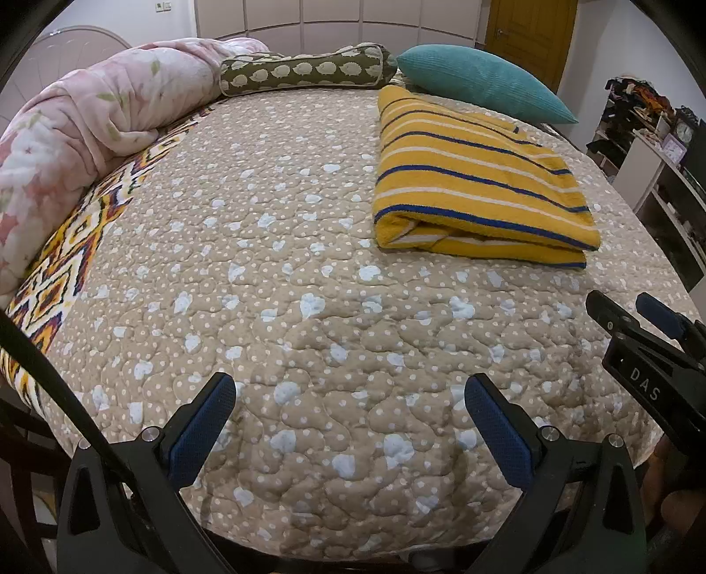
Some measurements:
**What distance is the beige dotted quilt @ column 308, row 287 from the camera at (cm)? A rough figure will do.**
around 18 centimetres

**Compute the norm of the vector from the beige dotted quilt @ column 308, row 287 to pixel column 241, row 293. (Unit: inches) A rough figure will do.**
around 2 inches

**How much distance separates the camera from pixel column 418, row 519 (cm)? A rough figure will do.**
around 10 centimetres

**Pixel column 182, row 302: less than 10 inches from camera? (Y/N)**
Y

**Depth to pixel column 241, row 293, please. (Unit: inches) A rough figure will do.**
around 7 inches

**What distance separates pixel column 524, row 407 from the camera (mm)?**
around 132 millimetres

